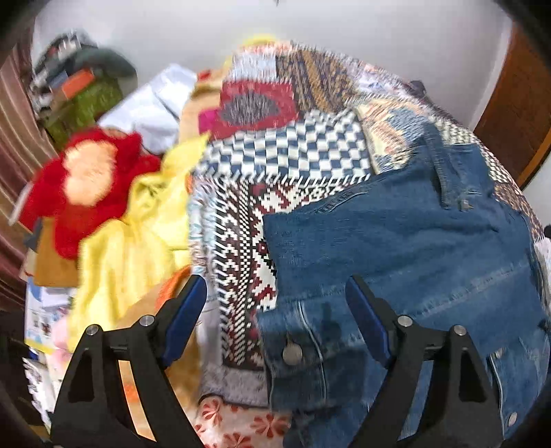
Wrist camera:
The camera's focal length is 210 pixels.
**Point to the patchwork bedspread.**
(296, 155)

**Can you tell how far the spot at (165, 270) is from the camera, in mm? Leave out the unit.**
180

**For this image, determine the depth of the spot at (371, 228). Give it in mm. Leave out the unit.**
207

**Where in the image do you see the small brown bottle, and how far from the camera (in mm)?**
No small brown bottle visible.

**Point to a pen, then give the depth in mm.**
Not in frame.

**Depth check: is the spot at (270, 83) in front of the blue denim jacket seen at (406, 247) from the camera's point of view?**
No.

